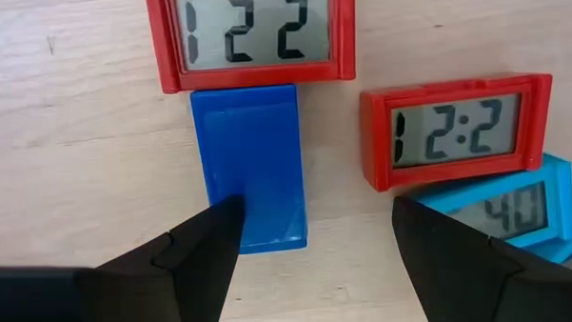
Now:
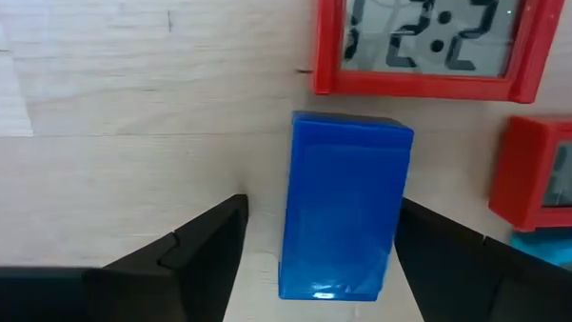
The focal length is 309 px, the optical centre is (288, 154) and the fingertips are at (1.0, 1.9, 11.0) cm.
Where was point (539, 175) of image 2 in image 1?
[384, 141]
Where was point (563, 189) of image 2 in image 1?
[410, 151]
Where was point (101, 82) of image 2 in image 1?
[4, 103]
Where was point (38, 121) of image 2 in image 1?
out of view
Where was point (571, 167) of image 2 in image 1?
[411, 130]
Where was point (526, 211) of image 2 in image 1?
[383, 175]
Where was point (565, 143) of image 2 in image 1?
[399, 110]
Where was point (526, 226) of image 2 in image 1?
[387, 187]
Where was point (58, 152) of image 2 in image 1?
out of view
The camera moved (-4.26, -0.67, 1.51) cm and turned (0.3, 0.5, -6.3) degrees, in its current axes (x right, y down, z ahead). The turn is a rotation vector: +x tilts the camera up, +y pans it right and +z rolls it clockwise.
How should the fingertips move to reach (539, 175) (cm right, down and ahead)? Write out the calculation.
Match in image 1: (384, 141)
Lens distortion: small
With the camera's turn undone = (384, 141) rotated by (-0.3, -0.5, 6.3) degrees = (382, 153)
Parallax in x = 382 - 539 = -157 px
Pixels from centre = 382 - 288 = 94 px
Depth = (focal length * move right - pixels from centre * move ahead) / parallax = (309 * (-4.26) - 94 * 1.51) / (-157) = (-1316.34 - 141.94) / (-157) = -1458.28 / (-157) = 9.3 cm
Right of the camera = (x - centre x) * depth / focal length = (539 - 288) * 9.3 / 309 = 7.6 cm
Down from the camera = (y - centre y) * depth / focal length = (175 - 154) * 9.3 / 309 = 0.6 cm
From the fingertips = (right, down, depth) - fingertips = (7.6, 0.6, 9.3) - (1.0, 1.9, 11.0) = (6.6, -1.3, -1.7) cm
Is that point where the fingertips would close? no
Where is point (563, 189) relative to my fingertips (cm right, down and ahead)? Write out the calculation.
Match in image 1: (410, 151)
Lens distortion: small
With the camera's turn undone = (410, 151) rotated by (-0.3, -0.5, 6.3) degrees = (406, 166)
Parallax in x = 406 - 563 = -157 px
Pixels from centre = 406 - 288 = 118 px
Depth = (focal length * move right - pixels from centre * move ahead) / parallax = (309 * (-4.26) - 118 * 1.51) / (-157) = (-1316.34 - 178.18) / (-157) = -1494.52 / (-157) = 9.5 cm
Right of the camera = (x - centre x) * depth / focal length = (563 - 288) * 9.5 / 309 = 8.5 cm
Down from the camera = (y - centre y) * depth / focal length = (189 - 154) * 9.5 / 309 = 1.1 cm
From the fingertips = (right, down, depth) - fingertips = (8.5, 1.1, 9.5) - (1.0, 1.9, 11.0) = (7.5, -0.8, -1.5) cm
Is that point where the fingertips would close? no
